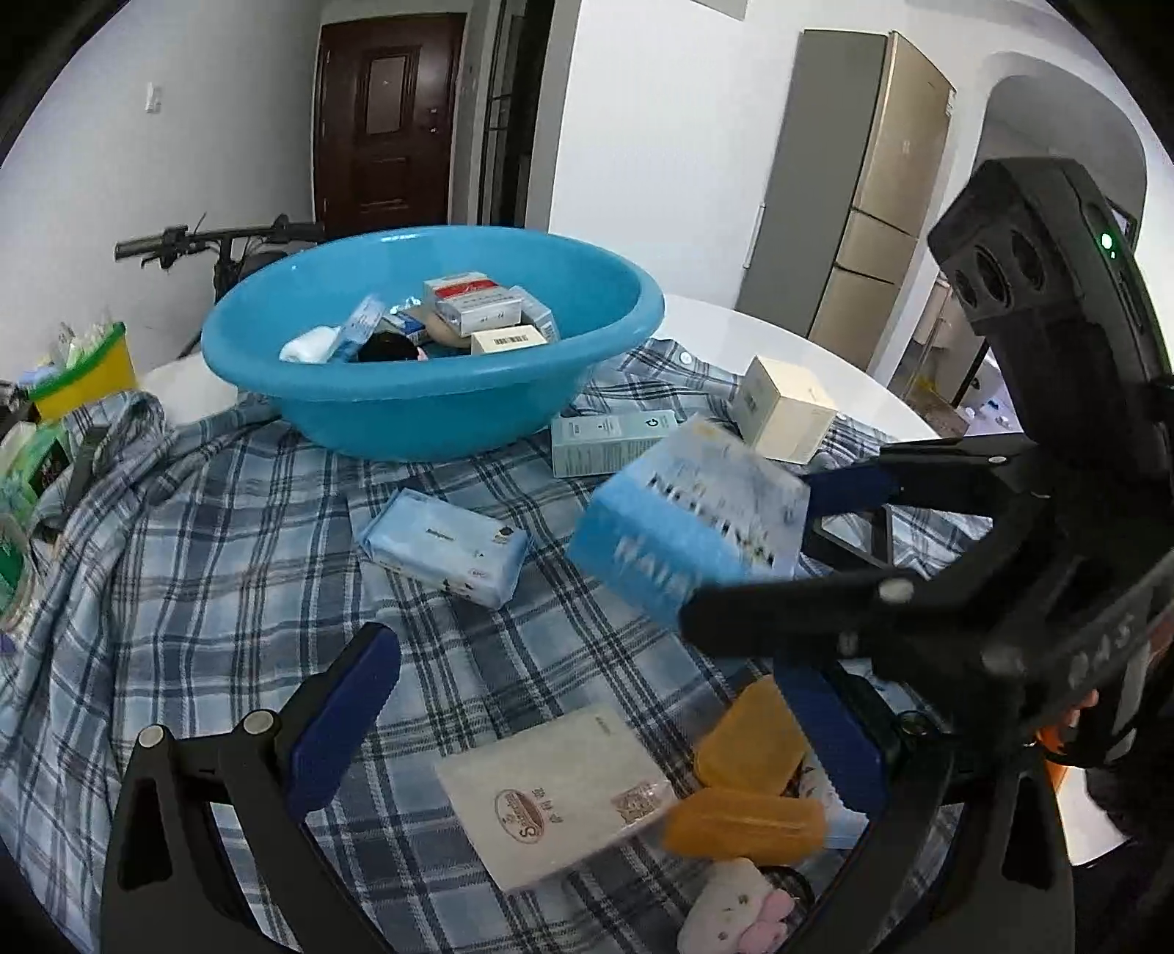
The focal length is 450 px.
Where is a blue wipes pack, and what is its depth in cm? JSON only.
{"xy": [441, 547], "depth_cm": 21.1}
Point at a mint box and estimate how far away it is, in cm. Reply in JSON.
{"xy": [617, 441], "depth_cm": 26.6}
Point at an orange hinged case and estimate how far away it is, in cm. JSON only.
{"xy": [742, 778], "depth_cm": 15.0}
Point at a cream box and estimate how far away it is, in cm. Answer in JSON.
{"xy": [786, 408], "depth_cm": 29.4}
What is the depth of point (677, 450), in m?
0.136
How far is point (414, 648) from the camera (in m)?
0.191
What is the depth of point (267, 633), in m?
0.180
